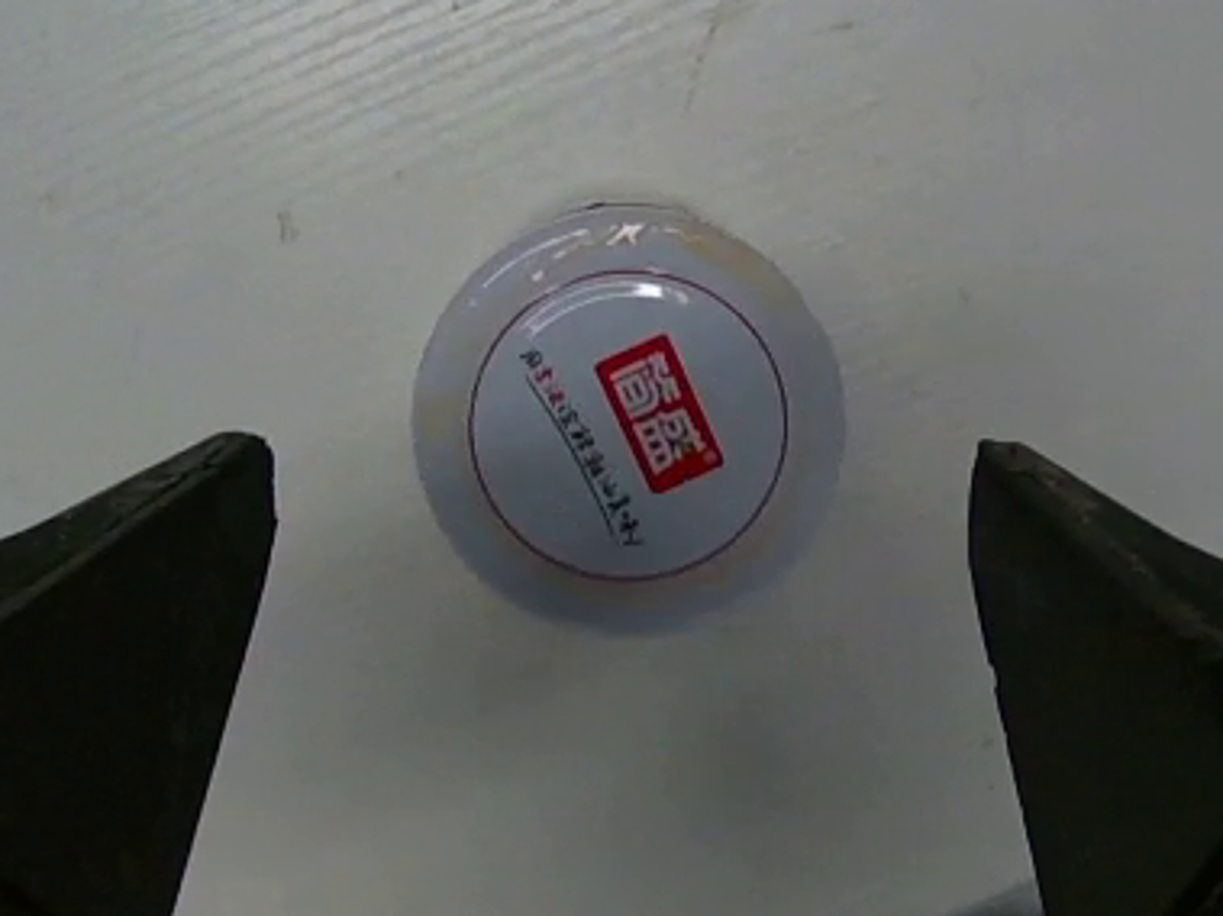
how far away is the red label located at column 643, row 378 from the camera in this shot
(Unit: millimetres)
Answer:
I'd say 179 millimetres.
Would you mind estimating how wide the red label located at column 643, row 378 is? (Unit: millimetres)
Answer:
Approximately 11 millimetres.
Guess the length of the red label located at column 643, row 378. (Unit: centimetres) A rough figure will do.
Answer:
That's around 2 centimetres.
